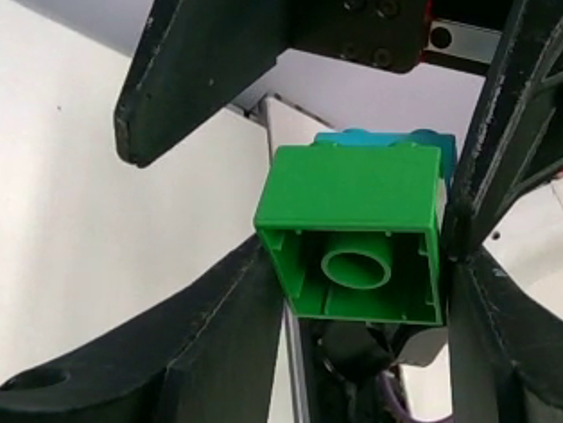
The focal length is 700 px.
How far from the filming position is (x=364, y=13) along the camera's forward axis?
0.604 ft

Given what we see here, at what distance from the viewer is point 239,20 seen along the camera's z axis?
162 mm

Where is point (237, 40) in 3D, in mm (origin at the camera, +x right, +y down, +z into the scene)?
(-10, -40, 164)

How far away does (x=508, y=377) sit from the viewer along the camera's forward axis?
7.3 cm

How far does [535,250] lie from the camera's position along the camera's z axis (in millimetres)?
463

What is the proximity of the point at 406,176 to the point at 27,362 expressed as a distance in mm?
358

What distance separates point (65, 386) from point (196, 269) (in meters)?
0.474

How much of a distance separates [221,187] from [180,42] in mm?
479

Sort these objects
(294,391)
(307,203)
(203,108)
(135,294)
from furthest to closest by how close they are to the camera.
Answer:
(294,391) > (135,294) > (203,108) > (307,203)

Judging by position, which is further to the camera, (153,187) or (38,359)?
(153,187)

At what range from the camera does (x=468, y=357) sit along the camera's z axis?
0.098 m

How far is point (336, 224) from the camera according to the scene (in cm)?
11.8

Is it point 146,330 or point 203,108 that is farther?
point 203,108

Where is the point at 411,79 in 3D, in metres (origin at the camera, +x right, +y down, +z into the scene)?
(0.143, -0.145, 0.756)

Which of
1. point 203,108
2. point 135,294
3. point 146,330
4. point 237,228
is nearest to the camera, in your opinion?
point 146,330

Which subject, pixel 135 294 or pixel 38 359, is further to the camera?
pixel 135 294

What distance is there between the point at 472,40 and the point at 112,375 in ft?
0.452

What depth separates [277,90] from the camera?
0.746m

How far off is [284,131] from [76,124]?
0.230m

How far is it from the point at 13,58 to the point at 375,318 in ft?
1.578

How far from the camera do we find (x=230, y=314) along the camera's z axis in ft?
0.342

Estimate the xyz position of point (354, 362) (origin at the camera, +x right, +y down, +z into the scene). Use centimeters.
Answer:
(5.8, 11.8, 55.3)

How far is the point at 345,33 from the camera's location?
0.189 meters
